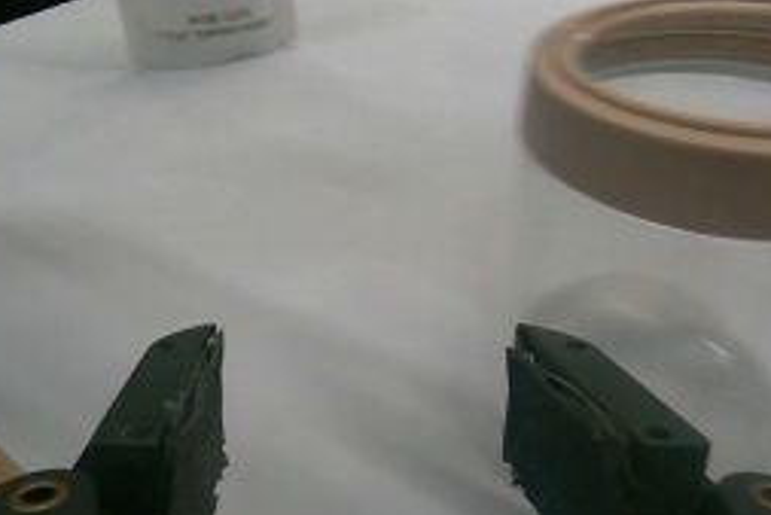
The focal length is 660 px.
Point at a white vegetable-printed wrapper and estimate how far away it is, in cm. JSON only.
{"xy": [205, 19], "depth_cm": 37.5}
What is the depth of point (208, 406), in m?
0.090
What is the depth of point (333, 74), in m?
0.372
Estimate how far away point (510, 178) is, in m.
0.277
